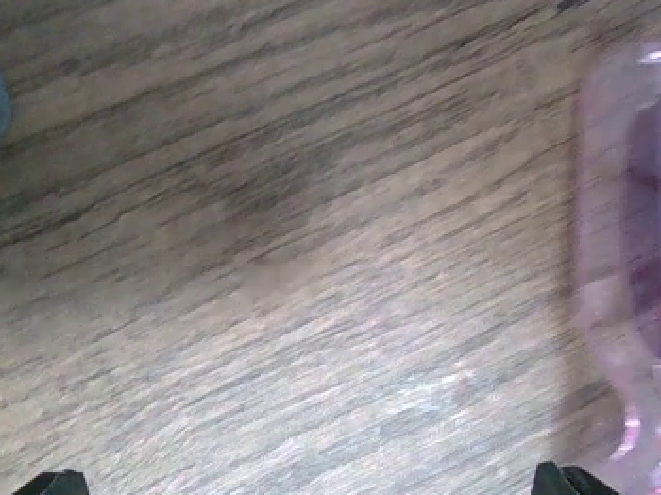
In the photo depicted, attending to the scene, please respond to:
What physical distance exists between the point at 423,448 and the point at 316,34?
0.084m

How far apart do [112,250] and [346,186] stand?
0.145 feet

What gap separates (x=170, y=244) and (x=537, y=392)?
8.1 cm

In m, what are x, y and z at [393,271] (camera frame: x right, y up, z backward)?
(0.012, -0.005, -0.143)

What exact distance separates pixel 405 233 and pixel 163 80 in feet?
0.173

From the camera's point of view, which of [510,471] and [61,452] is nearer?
[61,452]

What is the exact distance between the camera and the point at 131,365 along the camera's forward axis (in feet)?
0.446

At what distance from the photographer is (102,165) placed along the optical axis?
0.129m

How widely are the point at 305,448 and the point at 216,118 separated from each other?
6.6cm

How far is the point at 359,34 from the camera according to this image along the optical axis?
13.4 centimetres

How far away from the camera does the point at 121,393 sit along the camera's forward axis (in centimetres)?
13.7

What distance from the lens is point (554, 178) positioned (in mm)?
147

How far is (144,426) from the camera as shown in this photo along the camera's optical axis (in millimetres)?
138

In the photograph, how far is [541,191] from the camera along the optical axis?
146 mm

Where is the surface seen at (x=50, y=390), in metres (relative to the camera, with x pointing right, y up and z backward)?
(-0.051, -0.026, -0.134)

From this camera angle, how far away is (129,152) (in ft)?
0.424

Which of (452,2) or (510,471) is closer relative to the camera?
(452,2)

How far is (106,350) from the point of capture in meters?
0.135

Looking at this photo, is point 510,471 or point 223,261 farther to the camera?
point 510,471

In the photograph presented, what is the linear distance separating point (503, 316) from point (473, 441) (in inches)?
1.05

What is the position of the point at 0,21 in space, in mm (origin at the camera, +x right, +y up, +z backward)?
(-55, 38, -121)
